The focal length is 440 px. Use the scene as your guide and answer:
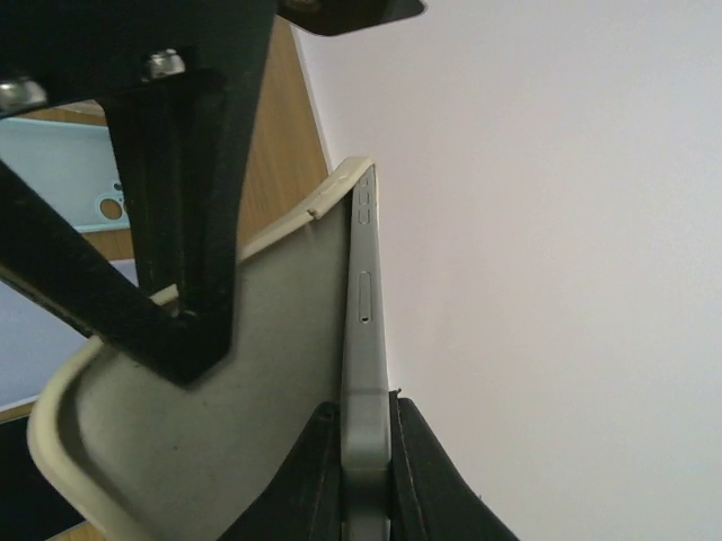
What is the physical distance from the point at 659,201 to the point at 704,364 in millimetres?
153

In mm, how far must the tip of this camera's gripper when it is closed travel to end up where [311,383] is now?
26

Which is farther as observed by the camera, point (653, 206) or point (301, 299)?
point (653, 206)

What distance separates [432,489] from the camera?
58mm

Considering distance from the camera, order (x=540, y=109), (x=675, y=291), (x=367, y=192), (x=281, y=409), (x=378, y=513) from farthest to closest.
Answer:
(x=540, y=109) > (x=675, y=291) > (x=367, y=192) > (x=281, y=409) > (x=378, y=513)

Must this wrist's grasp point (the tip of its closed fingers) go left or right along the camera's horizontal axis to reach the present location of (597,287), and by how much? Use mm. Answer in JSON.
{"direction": "right", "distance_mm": 231}

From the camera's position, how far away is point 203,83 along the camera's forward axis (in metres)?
0.079

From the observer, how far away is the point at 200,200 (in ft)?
0.283

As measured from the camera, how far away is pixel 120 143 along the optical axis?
0.326 feet

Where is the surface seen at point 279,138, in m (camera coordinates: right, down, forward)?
(-0.094, -0.151, 0.497)

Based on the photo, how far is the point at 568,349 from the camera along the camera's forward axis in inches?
18.00

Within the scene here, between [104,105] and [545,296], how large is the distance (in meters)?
0.447

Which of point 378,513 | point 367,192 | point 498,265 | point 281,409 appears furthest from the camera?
point 498,265

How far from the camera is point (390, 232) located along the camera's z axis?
0.557 m

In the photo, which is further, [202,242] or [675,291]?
[675,291]

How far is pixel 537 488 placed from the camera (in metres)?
0.494

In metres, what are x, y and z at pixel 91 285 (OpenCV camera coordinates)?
(-0.044, 0.002, 0.070)

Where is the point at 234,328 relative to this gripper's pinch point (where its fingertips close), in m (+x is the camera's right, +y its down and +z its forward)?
(-0.031, -0.020, 0.007)

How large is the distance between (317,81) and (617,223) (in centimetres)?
40.6

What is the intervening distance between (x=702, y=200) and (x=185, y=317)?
445 millimetres

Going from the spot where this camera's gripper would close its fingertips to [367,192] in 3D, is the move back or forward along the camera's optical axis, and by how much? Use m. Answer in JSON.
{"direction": "forward", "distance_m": 0.042}

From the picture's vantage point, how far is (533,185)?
0.456m

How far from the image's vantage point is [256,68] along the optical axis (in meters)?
0.080

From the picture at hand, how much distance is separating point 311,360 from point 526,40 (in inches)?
17.73

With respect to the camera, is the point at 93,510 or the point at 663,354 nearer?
the point at 93,510

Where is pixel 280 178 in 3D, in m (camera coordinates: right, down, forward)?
(-0.090, -0.102, 0.483)

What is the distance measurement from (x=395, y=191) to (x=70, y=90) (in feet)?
1.640
